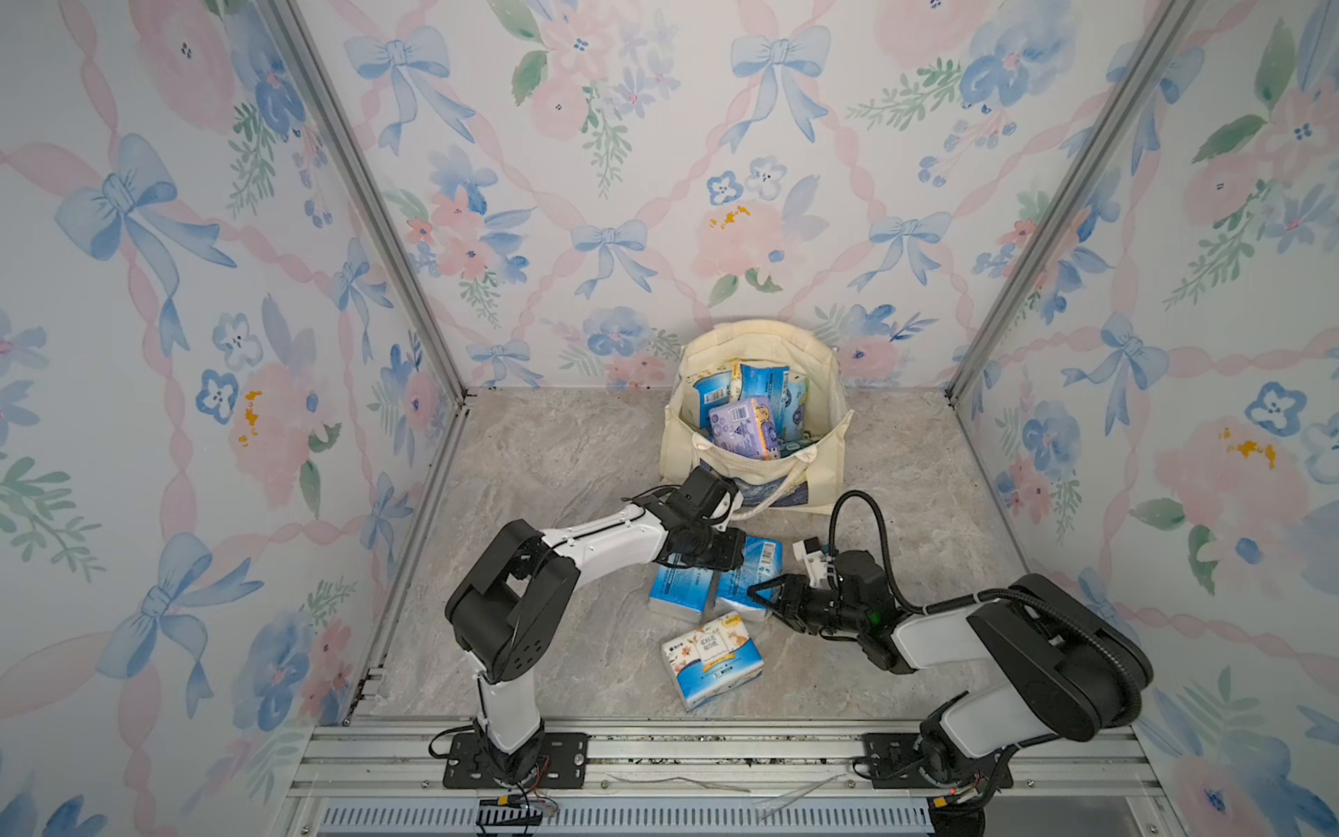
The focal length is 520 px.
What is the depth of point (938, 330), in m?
1.144
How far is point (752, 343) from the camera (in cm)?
100.4
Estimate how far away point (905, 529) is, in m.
1.009
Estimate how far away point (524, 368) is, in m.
1.227
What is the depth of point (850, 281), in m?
1.060
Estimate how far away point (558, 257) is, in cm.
101.4
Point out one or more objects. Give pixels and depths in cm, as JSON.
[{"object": "floral blue tissue pack upright", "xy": [794, 388], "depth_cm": 96.6}, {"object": "blue tissue pack near bag", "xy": [713, 390], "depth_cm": 95.4}, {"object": "blue tissue pack barcode", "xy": [754, 381], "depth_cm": 90.4}, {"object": "purple tissue pack", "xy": [752, 426], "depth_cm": 85.2}]
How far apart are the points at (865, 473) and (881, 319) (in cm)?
33.6
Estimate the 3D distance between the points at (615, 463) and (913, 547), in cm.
61.1
